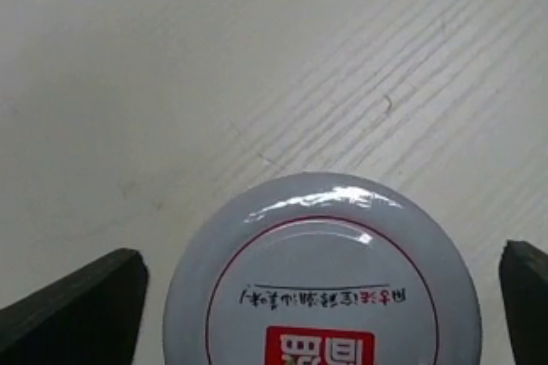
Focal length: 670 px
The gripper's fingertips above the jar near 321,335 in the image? yes
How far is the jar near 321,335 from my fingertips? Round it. 3 cm
